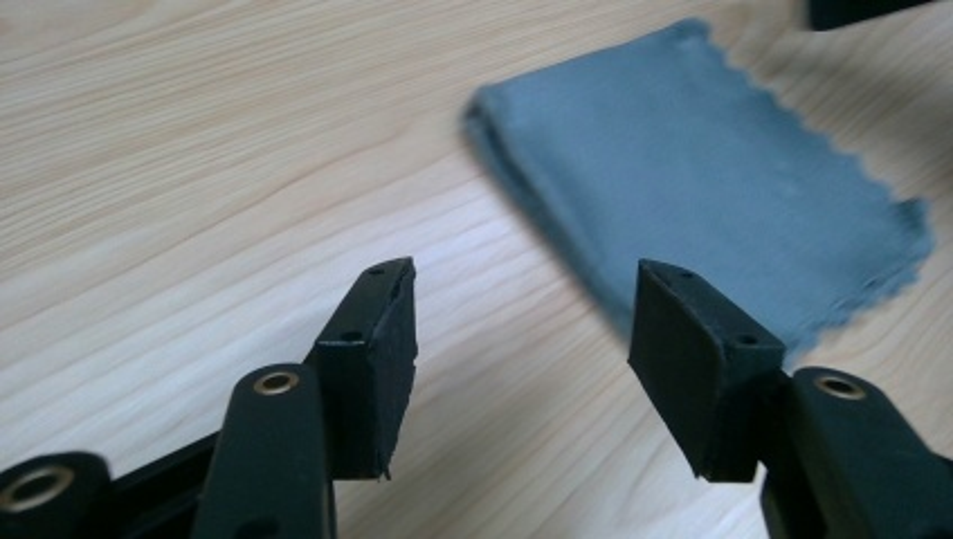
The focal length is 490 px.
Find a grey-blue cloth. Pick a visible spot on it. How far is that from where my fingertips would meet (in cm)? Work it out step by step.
Where the fingertips would meet: pixel (518, 302), depth ≈ 11.4 cm
Grey-blue cloth: pixel (652, 160), depth ≈ 17.3 cm
Ahead = object depth - fingertip depth = 17.3 - 11.4 = 5.9 cm
Right of the fingertips ≈ 5.3 cm
Down from the fingertips ≈ -4.6 cm
Total distance = √(ahead² + right² + down²) = √(5.9² + 5.3² + (-4.6)²) = 9.2 cm
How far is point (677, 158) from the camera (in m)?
0.17
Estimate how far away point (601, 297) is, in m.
0.14
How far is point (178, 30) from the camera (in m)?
0.17
